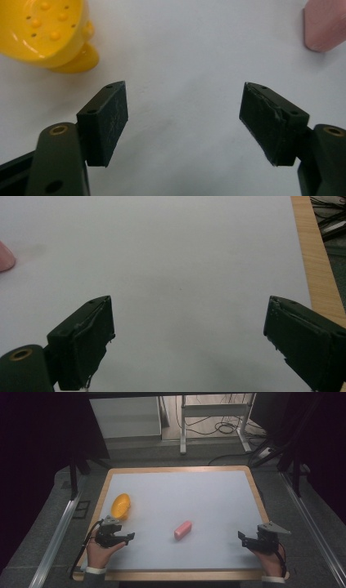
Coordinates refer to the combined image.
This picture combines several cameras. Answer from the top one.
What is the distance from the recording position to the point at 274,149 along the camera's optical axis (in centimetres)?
7.8

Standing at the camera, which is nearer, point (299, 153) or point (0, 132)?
point (299, 153)

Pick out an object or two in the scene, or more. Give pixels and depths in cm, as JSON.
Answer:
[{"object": "pink block", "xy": [324, 25], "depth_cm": 18.0}]

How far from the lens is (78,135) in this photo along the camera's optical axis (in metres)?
0.071

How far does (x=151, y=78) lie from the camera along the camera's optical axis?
16.7 centimetres

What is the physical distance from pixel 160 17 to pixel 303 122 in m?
0.175

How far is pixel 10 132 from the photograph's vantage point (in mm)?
133

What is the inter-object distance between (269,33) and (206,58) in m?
0.092

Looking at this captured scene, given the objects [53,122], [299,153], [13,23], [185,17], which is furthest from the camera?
[185,17]

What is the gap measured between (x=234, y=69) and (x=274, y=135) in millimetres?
115

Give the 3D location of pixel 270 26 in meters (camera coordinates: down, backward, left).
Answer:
(-0.087, -0.214, -0.118)

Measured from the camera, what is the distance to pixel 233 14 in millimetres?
214

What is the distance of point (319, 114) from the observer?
0.175m

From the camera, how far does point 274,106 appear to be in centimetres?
7.9

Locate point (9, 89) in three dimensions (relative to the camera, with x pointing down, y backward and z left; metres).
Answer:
(-0.007, -0.145, 0.135)

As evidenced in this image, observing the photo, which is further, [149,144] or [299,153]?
[149,144]

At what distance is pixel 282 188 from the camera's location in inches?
5.65

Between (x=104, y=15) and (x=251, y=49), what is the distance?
16.4 centimetres
